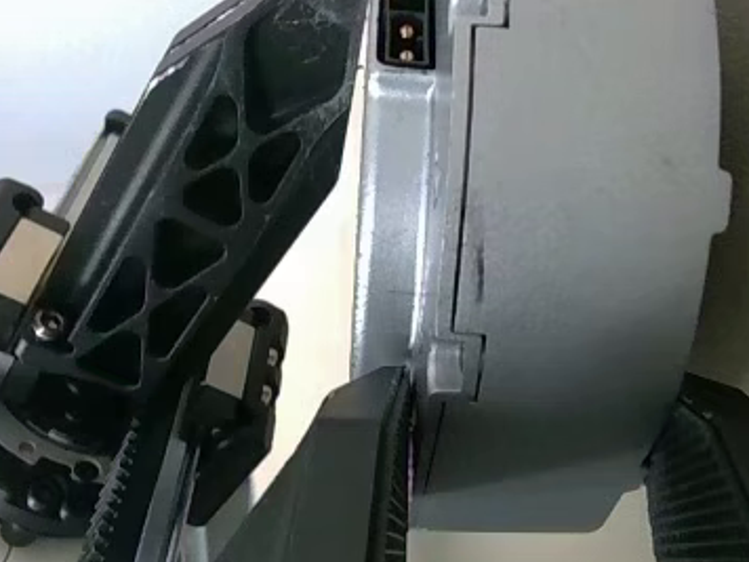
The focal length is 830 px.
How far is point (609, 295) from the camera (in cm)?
7.8
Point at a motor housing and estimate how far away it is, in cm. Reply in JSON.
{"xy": [585, 215], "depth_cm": 7.7}
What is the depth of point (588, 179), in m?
0.077
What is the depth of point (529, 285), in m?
0.078
